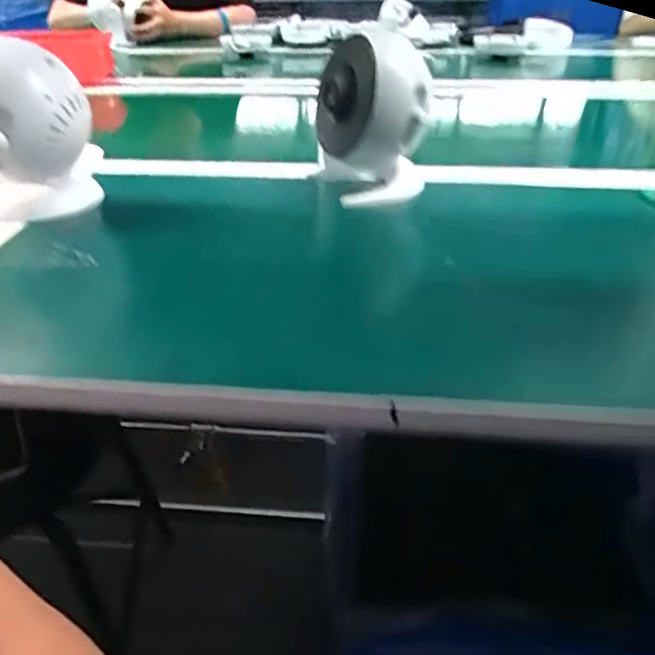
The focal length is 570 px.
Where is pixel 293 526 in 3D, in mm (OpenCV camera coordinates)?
(-67, 390, 1114)

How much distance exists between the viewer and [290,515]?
1122 mm

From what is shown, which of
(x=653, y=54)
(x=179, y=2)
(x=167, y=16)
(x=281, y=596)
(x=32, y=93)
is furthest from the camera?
(x=179, y=2)

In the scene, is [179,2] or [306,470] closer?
[306,470]

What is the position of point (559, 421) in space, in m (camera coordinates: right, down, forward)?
(0.114, 0.046, 0.280)

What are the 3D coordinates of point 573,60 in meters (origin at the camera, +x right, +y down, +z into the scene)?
(0.547, -0.593, 1.264)

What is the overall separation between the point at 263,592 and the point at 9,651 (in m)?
0.892

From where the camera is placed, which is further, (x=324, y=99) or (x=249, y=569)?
(x=249, y=569)

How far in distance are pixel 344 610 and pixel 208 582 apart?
26.0 cm

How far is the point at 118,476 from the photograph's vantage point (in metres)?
1.108

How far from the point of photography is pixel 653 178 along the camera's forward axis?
564mm

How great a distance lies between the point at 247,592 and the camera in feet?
3.447

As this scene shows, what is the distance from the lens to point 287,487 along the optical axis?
1115 millimetres

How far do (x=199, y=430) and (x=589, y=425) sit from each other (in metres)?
0.920

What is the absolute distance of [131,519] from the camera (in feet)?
3.607

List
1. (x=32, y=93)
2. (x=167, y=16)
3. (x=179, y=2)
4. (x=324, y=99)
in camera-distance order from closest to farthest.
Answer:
1. (x=32, y=93)
2. (x=324, y=99)
3. (x=167, y=16)
4. (x=179, y=2)

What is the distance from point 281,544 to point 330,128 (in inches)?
32.31

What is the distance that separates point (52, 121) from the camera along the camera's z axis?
466 mm

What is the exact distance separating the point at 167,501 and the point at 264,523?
0.196m

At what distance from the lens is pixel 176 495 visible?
1.123 m

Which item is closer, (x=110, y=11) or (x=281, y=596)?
(x=281, y=596)

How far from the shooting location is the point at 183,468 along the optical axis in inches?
43.98

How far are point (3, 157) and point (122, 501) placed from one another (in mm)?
821
